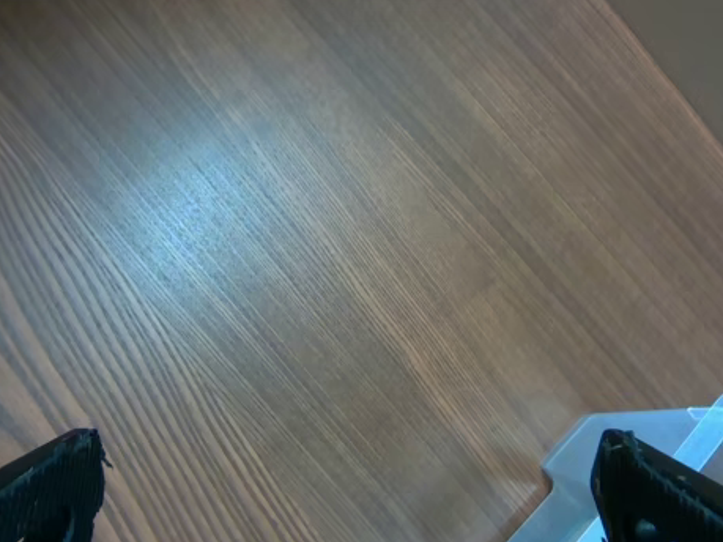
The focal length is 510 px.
From the lens, the surface at (566, 441) is about 394 millimetres away.
Of the surface at (30, 306) and the surface at (359, 150), the one in front from the camera's view is the surface at (30, 306).
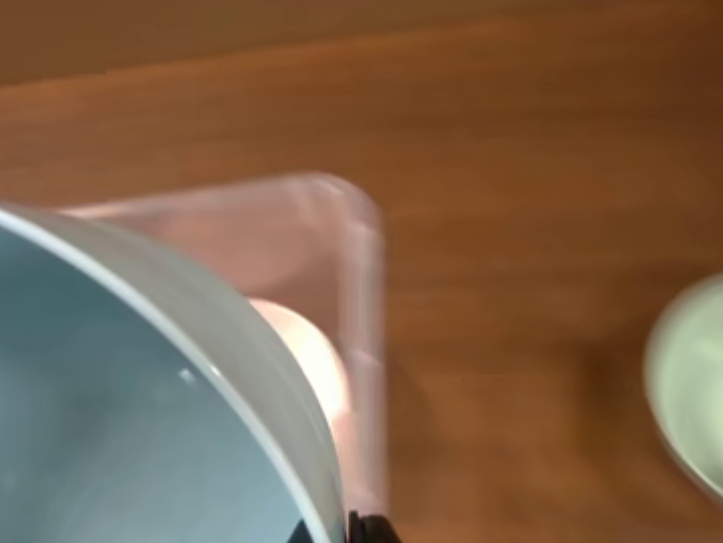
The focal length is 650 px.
From the lens, the surface at (167, 147) is about 498 millimetres away.
Of the surface at (367, 193) and the surface at (181, 71), the one in front from the camera's view is the surface at (367, 193).
